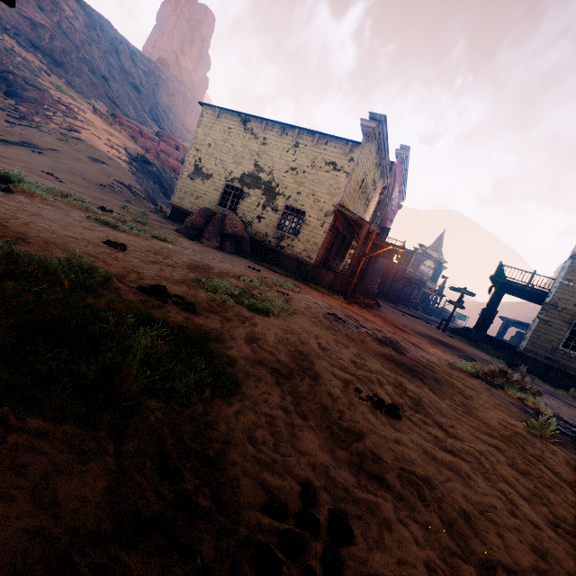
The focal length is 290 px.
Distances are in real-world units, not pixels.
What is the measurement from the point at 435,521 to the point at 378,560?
634 mm

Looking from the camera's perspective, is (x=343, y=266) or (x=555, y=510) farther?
(x=343, y=266)

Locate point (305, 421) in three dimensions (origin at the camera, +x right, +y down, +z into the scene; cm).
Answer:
(14, 110, 237)

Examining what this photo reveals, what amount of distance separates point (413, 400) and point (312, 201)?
12.3 m

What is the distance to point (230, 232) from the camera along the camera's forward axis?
43.9 ft

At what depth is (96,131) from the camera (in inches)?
1041

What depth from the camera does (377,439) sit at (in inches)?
101

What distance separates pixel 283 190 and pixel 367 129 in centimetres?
493

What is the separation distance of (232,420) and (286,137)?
15947 mm

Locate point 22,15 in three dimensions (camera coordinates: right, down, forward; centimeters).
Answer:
(-3158, -3244, 3431)

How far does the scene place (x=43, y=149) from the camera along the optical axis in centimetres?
1850

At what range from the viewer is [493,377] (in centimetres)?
760

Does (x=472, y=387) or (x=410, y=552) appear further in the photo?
(x=472, y=387)

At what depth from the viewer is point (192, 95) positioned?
255 ft

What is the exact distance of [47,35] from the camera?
35.4 metres

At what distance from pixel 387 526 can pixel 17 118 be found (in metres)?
32.8

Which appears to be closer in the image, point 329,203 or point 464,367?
point 464,367

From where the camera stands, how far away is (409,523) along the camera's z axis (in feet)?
5.76

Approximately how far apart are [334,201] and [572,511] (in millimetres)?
13248

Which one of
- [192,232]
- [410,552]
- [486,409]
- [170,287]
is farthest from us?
[192,232]

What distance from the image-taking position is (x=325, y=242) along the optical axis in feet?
49.3

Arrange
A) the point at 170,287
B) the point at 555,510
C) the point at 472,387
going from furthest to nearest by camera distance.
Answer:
1. the point at 472,387
2. the point at 170,287
3. the point at 555,510

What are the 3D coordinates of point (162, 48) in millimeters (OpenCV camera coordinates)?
(-34194, -65324, 78438)
